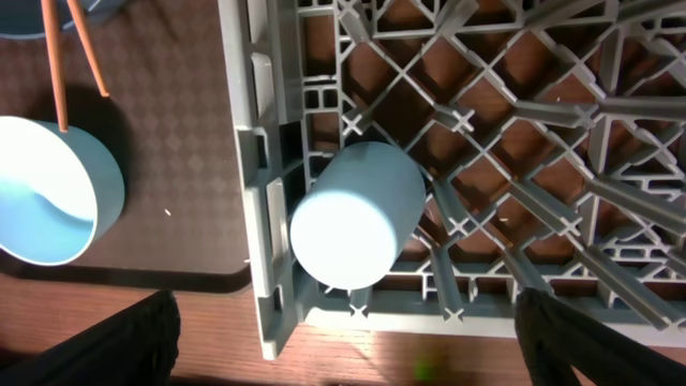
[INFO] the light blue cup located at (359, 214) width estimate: 56 mm
